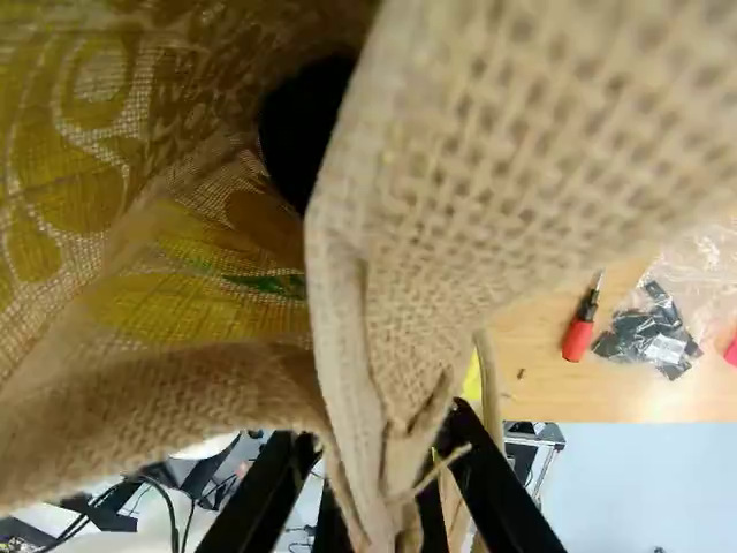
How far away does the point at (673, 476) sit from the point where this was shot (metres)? 1.301 metres
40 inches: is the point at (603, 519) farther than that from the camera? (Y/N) Y
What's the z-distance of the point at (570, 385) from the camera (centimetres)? 43.6 centimetres
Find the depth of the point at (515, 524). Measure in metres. 0.083 metres
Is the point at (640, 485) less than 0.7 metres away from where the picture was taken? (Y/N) N
